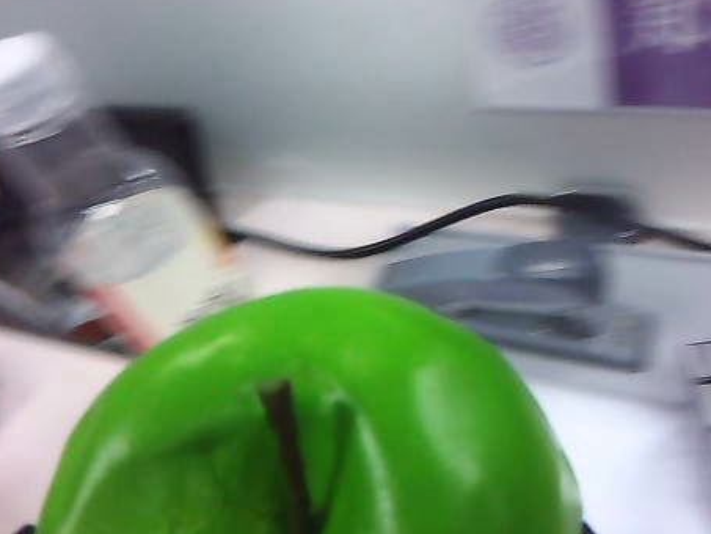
<question>What's the depth to point [383, 253]?</question>
<answer>~16.8 inches</answer>
<question>Depth check: which is nearer the camera, point [438, 24] or point [222, 517]?</question>
<answer>point [222, 517]</answer>
<question>How far away from the viewer does point [349, 153] sit?</question>
<answer>~17.0 inches</answer>
